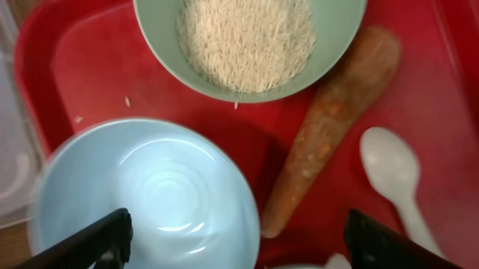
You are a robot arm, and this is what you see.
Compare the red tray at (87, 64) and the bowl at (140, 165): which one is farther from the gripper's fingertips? red tray
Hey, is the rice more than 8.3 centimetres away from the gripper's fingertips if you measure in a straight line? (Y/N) Y
